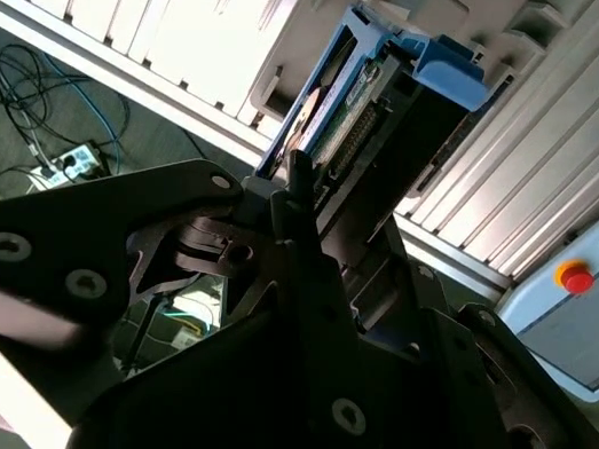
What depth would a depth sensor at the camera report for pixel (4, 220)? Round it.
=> 7 cm
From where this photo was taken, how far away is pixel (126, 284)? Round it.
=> 7 cm
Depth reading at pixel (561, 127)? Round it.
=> 46 cm
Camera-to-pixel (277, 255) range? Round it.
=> 10 cm
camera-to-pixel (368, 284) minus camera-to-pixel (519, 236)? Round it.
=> -39 cm
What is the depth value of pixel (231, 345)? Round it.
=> 8 cm
